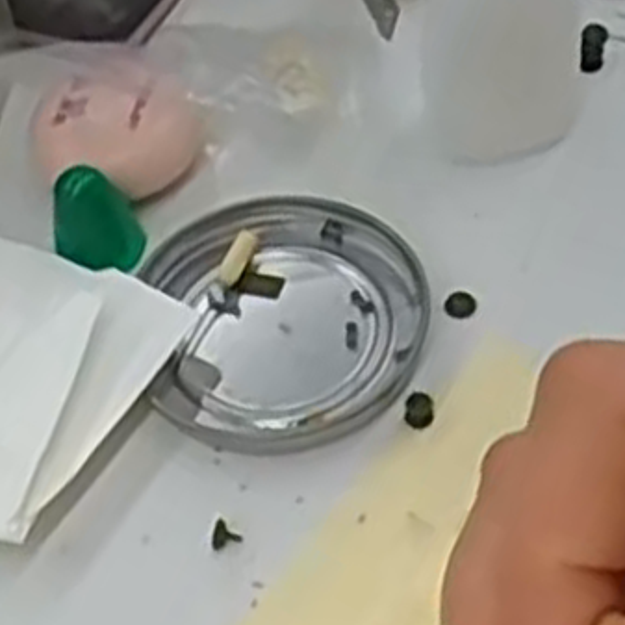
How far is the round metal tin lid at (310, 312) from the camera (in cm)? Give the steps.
Edge pixels: (139, 277), (427, 279)
Real size ≈ 7.6 cm
Size in pixels = √((427 - 139)² + (279 - 277)²) = 288 px
Focal length ≈ 1330 px
Depth = focal length × real size / size in pixels = 1330 × 7.6 / 288 = 35.1 cm
